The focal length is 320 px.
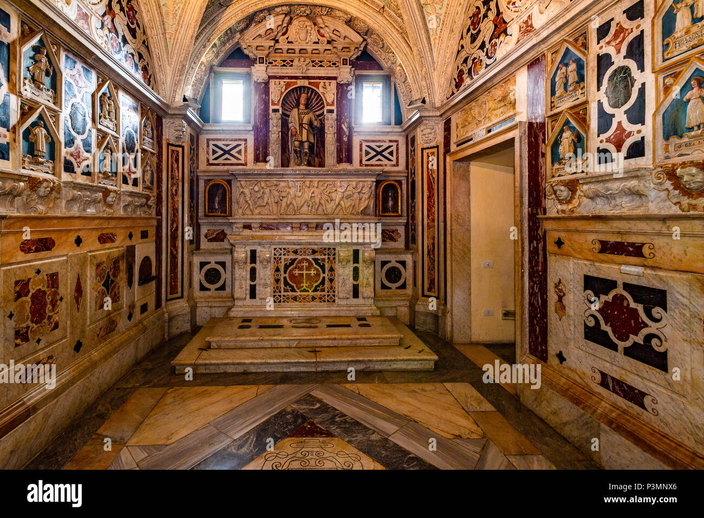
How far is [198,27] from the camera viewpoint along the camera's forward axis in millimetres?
5984

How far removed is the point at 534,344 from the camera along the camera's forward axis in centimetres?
384

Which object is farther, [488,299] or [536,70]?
[488,299]

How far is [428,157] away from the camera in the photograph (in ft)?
20.9

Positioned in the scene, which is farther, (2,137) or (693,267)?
(2,137)

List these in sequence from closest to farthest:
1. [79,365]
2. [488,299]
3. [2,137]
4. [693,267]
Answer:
1. [693,267]
2. [2,137]
3. [79,365]
4. [488,299]

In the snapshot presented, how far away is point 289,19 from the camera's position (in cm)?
698

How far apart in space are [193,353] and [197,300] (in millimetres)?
2379

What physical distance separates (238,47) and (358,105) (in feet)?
9.66

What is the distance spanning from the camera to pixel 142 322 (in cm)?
520

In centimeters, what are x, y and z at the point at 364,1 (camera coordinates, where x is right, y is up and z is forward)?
(26, 522, 656)

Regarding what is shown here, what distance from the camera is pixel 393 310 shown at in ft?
23.1

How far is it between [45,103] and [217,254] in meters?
4.06

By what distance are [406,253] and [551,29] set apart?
14.7 ft

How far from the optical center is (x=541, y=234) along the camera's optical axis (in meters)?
3.71

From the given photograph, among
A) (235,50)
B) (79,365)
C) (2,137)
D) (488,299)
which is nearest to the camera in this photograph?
(2,137)

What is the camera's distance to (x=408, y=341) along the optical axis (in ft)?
17.4

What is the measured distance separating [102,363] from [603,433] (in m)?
5.45

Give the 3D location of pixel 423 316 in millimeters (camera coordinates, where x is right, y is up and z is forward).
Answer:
(1452, -1156, 6551)

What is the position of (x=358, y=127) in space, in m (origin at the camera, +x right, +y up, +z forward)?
(0.14, 3.00, 7.39)

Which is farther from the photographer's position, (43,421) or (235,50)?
(235,50)

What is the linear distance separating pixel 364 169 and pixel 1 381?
608cm

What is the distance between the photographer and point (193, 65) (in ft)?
20.7
